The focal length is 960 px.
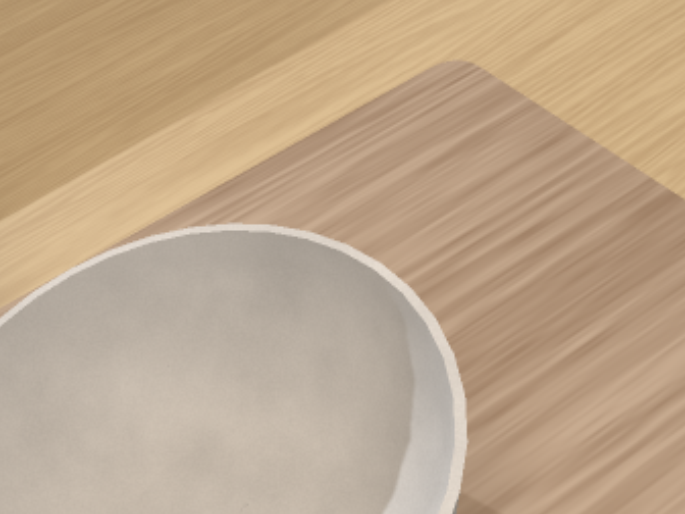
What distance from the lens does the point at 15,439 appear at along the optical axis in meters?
0.295

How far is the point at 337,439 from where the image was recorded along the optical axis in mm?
300

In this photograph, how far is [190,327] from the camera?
1.044ft

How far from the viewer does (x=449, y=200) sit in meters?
0.374

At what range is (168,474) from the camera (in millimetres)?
306

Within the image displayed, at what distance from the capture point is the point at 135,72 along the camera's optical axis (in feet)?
1.561

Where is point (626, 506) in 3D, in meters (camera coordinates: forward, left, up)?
(0.277, -0.081, -0.071)

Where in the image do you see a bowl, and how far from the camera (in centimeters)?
(190, 478), 30.3 centimeters

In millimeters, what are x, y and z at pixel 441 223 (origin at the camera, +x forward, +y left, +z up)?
(366, -38, 13)

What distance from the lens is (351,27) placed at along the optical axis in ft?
1.538

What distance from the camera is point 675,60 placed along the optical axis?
1.339ft
